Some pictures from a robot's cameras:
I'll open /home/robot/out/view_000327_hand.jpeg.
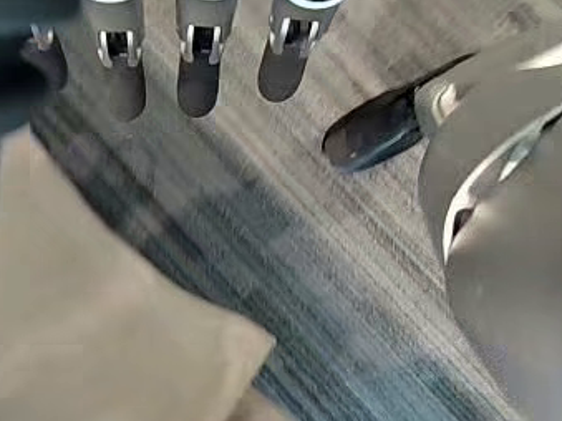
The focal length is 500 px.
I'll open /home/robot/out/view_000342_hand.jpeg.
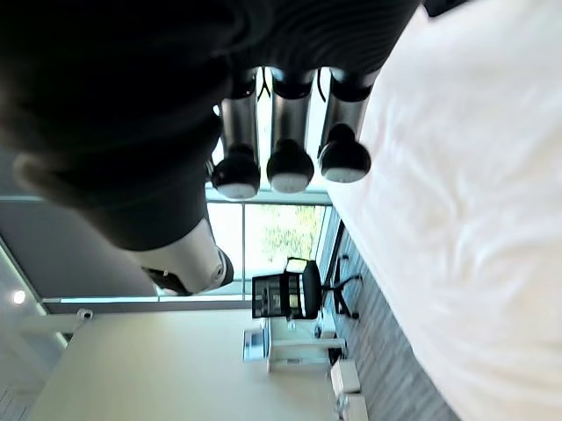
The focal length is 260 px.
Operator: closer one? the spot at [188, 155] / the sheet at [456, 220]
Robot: The spot at [188, 155]
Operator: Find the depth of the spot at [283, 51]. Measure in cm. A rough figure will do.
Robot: 7 centimetres
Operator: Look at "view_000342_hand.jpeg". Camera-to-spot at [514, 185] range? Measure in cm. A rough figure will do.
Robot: 28 centimetres
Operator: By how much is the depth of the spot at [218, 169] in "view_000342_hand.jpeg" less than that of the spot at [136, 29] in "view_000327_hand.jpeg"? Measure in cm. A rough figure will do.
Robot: 2 centimetres
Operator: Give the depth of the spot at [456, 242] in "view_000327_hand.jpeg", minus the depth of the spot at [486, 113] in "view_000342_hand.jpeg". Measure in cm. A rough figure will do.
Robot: -10 centimetres
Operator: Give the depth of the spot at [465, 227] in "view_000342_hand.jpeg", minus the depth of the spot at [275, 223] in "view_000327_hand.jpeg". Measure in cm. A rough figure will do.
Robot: -25 centimetres
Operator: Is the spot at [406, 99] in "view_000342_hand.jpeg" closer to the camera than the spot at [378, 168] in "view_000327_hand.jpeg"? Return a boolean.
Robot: True
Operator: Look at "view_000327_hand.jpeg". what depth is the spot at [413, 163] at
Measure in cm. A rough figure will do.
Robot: 59 centimetres
